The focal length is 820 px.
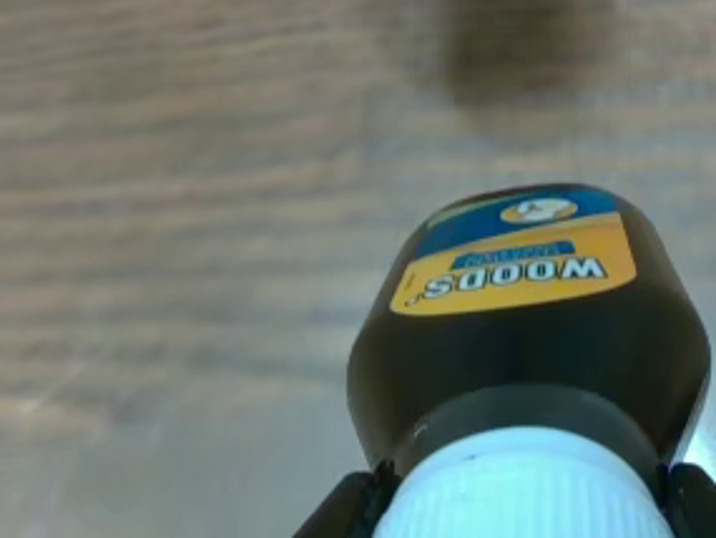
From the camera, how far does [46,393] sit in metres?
0.27

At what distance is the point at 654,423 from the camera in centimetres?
9.1

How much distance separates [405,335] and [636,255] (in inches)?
1.37

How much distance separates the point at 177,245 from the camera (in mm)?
245

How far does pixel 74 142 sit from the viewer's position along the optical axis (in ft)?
0.80

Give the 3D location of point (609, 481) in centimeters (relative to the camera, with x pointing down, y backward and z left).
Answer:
(2.0, -7.4, -2.3)

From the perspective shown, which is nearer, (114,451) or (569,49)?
(569,49)

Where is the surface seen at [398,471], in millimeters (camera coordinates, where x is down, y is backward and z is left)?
(21, -88, -5)

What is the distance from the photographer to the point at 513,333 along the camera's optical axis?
0.10m

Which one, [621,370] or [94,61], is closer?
[621,370]

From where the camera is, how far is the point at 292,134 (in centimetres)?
22.8

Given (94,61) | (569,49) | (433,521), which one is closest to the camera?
(433,521)

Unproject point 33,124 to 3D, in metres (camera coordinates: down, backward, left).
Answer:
(-0.041, -0.243, 0.088)

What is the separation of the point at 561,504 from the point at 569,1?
0.535ft

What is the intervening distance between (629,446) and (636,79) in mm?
146

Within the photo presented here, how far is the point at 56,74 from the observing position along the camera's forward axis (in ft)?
0.78

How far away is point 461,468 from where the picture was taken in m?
0.08

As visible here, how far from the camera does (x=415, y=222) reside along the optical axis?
22.8cm

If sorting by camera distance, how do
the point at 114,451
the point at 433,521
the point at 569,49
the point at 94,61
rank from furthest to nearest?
the point at 114,451, the point at 94,61, the point at 569,49, the point at 433,521

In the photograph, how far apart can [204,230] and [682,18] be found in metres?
0.14

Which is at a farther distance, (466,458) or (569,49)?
(569,49)

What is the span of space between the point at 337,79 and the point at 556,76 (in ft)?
0.19

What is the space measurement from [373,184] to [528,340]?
13.7 cm
